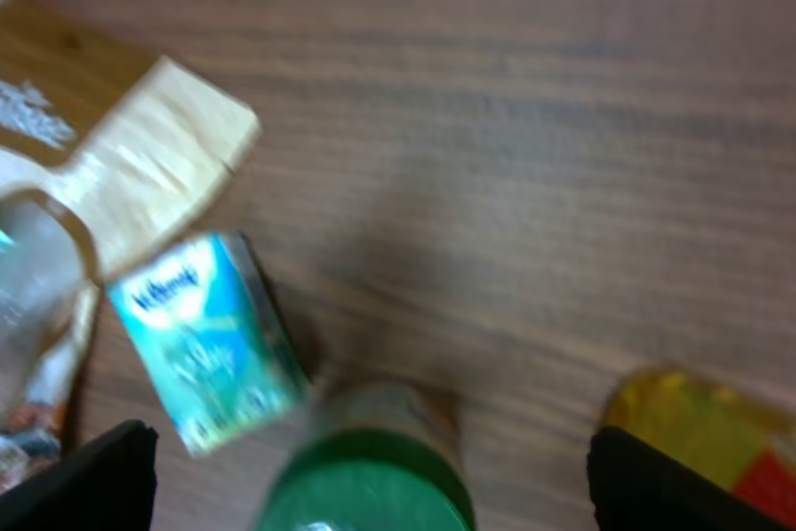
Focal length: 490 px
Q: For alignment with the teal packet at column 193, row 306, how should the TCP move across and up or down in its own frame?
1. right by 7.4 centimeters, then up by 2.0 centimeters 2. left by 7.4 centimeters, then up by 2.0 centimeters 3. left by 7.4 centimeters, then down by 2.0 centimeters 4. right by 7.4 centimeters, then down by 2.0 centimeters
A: 3
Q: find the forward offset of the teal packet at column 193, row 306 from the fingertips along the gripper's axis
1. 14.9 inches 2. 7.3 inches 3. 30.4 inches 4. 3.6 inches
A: 4
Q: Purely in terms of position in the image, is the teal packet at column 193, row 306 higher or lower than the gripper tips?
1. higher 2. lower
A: 1
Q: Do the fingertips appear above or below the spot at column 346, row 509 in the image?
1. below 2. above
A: 2
